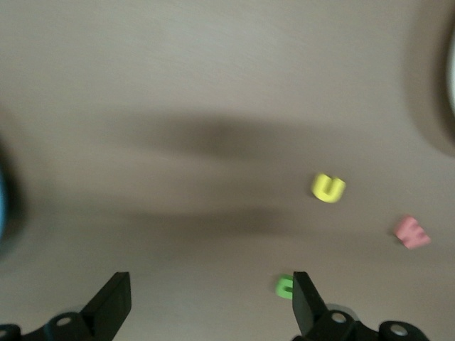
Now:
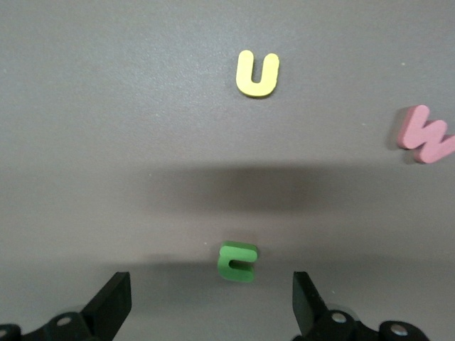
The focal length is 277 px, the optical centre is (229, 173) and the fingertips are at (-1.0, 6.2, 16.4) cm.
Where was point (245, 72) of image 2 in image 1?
[320, 186]
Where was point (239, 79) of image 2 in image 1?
[316, 190]
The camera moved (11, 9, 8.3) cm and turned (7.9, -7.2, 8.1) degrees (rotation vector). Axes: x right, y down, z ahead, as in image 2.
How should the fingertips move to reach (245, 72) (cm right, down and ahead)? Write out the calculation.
Same point in image 1: (320, 186)
Lens distortion: small
Corrected for the turn = (320, 186) rotated by (-7.9, 7.2, -8.1) degrees = (366, 210)
Parallax in y = 210 - 72 = 138 px
Pixels from centre = 210 - 173 = 37 px
Depth = (focal length × move down - pixels from centre × move ahead) / parallax = (277 × 9 - 37 × 8.3) / 138 = (2493 - 307.1) / 138 = 2185.9 / 138 = 15.8 cm
Right of the camera = (x - centre x) × depth / focal length = (245 - 229) × 15.8 / 277 = 0.9 cm
Down from the camera = (y - centre y) × depth / focal length = (72 - 173) × 15.8 / 277 = -5.8 cm
Offset = (right, down, depth) - fingertips = (0.9, -5.8, 15.8) - (-1.0, 6.2, 16.4) = (1.9, -12.0, -0.6) cm
Between the fingers? no
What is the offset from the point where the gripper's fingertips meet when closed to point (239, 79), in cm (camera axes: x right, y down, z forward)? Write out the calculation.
Same point in image 1: (316, 190)
Lens distortion: small
Corrected for the turn = (316, 190) rotated by (-7.9, 7.2, -8.1) degrees = (362, 215)
Parallax in y = 215 - 79 = 136 px
Pixels from centre = 215 - 173 = 42 px
Depth = (focal length × move down - pixels from centre × move ahead) / parallax = (277 × 9 - 42 × 8.3) / 136 = (2493 - 348.6) / 136 = 2144.4 / 136 = 15.8 cm
Right of the camera = (x - centre x) × depth / focal length = (239 - 229) × 15.8 / 277 = 0.6 cm
Down from the camera = (y - centre y) × depth / focal length = (79 - 173) × 15.8 / 277 = -5.4 cm
Offset = (right, down, depth) - fingertips = (0.6, -5.4, 15.8) - (-1.0, 6.2, 16.4) = (1.6, -11.6, -0.6) cm
Between the fingers? no
